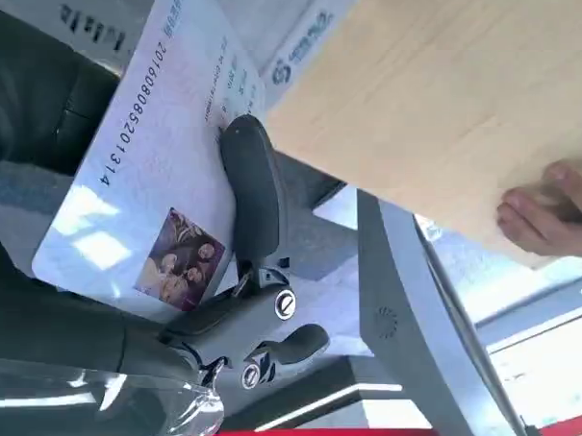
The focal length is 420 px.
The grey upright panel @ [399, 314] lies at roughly 49 inches from the camera.
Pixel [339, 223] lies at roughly 69 inches from the camera.
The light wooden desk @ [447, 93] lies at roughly 10 inches from the camera.
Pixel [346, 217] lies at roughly 69 inches from the camera.
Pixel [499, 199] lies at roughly 15 inches from the camera.
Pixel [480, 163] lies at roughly 13 inches from the camera.
